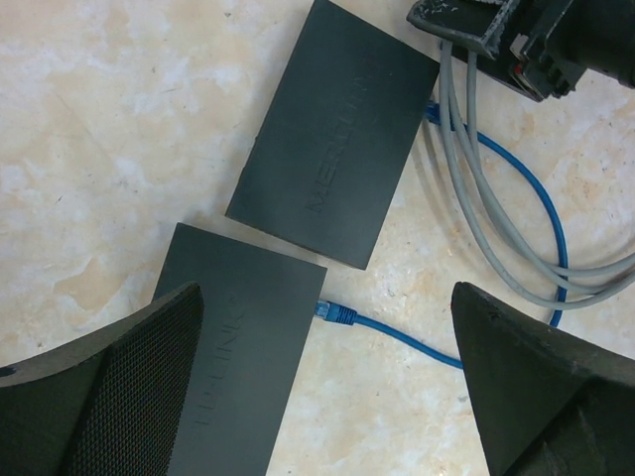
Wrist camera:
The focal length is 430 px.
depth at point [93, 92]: 10.7 in
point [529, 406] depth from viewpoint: 3.6 in
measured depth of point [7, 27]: 10.3 in
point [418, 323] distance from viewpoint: 12.9 in
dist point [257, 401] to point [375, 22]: 11.1 in
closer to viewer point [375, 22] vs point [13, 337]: point [13, 337]
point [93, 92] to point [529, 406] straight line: 11.5 in
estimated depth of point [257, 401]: 10.7 in
